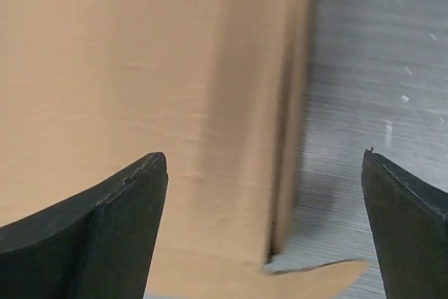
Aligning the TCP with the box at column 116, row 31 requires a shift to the left.
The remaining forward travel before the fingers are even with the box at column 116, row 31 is 3.4 inches.
